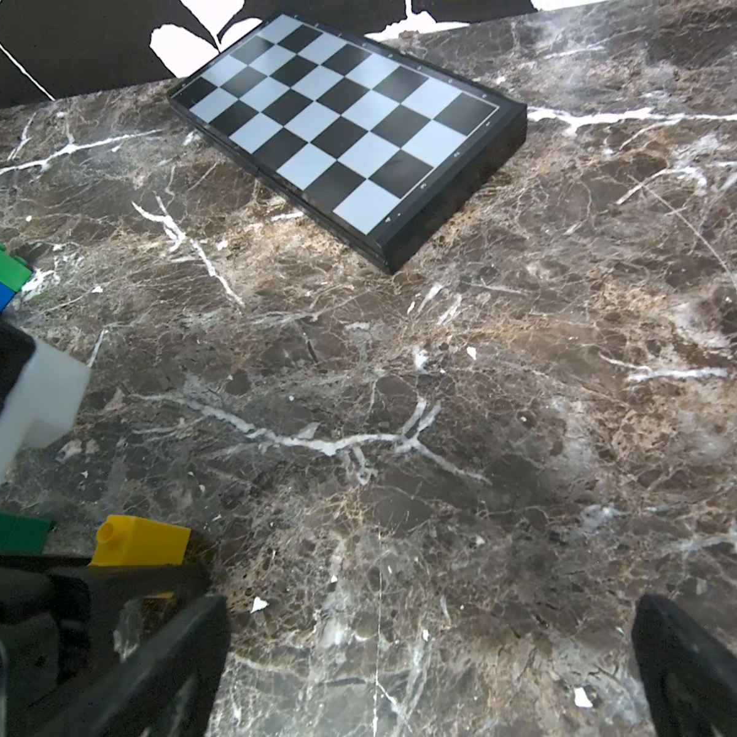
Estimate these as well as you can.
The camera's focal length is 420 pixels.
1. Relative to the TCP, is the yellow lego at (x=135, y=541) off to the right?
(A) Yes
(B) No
B
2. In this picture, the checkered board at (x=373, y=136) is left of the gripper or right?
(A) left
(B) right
A
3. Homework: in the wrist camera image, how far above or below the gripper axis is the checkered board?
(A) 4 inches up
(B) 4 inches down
A
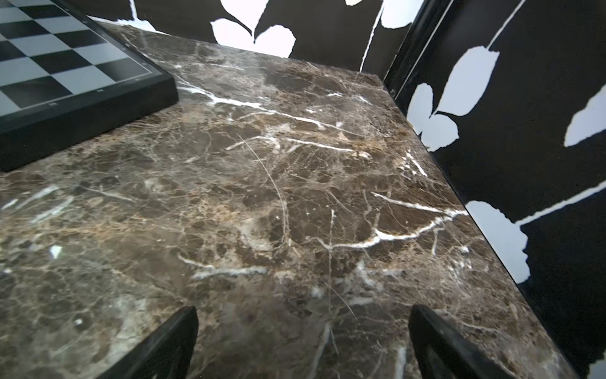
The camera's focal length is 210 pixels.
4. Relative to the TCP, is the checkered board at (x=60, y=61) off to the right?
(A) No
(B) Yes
A
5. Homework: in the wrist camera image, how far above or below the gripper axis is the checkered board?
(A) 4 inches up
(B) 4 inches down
A
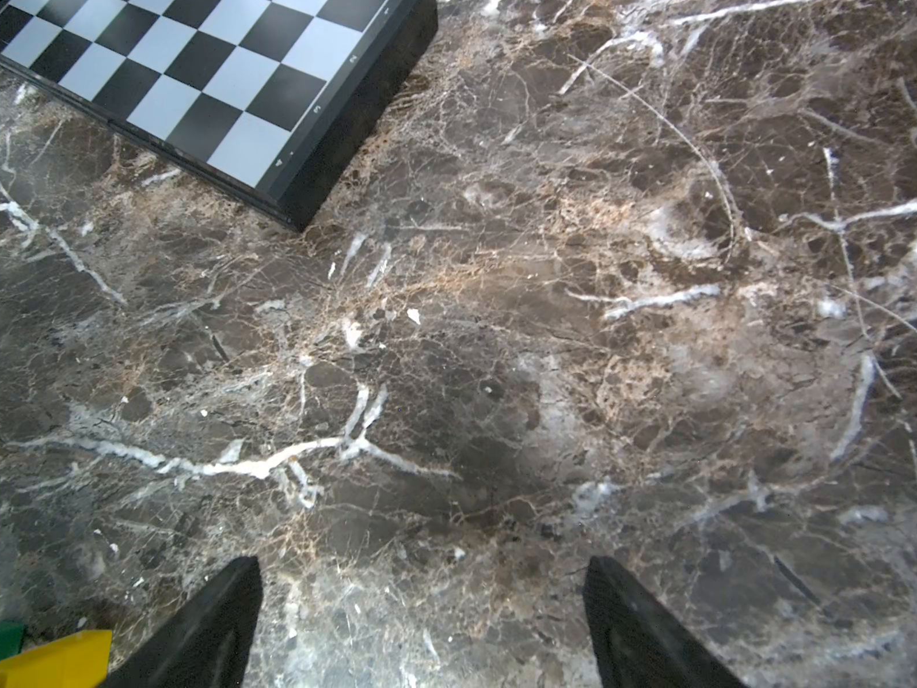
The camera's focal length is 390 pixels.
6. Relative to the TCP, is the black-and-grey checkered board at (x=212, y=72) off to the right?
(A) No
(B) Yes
A
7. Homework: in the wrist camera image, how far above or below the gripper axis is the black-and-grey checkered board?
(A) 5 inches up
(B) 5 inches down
A
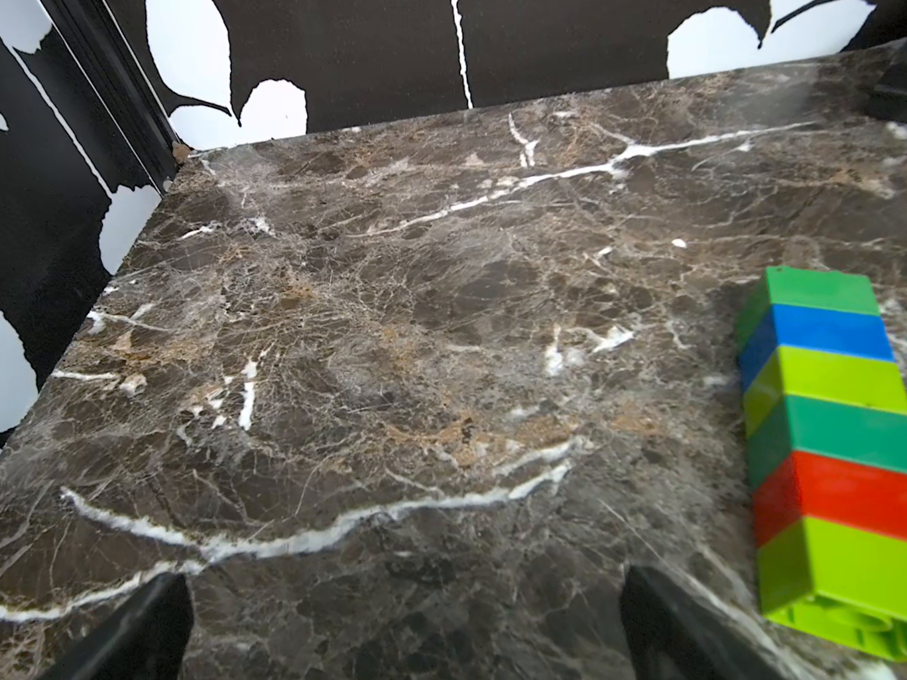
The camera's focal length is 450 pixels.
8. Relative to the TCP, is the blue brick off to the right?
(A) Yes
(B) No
A
